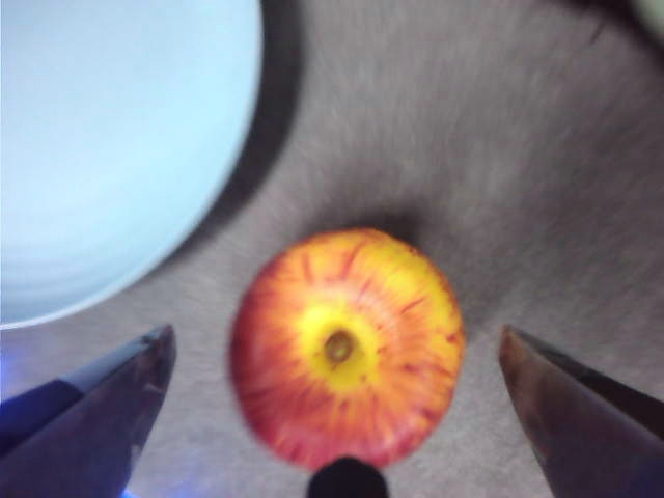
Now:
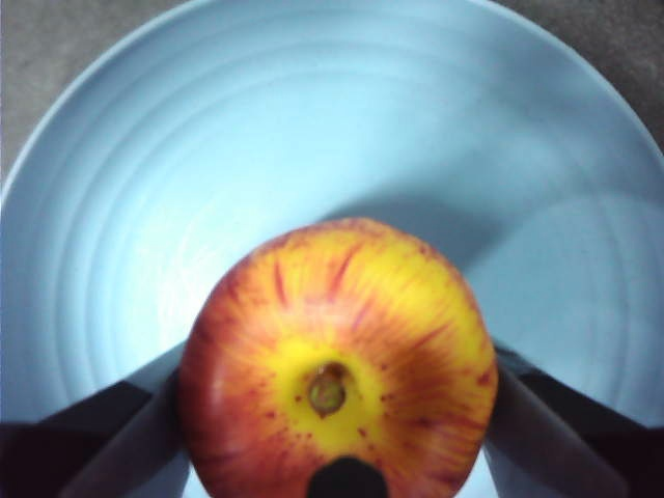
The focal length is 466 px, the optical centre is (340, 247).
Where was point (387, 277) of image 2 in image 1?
moved
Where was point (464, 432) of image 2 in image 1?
moved
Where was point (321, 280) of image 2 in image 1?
moved
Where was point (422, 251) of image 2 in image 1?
moved
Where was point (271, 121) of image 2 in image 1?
out of view
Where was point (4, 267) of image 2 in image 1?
out of view
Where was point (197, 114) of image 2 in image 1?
out of view
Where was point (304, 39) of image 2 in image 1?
out of view
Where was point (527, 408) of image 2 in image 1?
on the gripper
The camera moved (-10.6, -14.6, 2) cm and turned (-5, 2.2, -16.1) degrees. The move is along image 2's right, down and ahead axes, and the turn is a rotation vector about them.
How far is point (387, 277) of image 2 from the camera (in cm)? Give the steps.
In image 1: it moved, so can't triangulate
Depth ≈ 8.5 cm
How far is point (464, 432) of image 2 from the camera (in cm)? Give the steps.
In image 1: it moved, so can't triangulate
Depth ≈ 8.5 cm
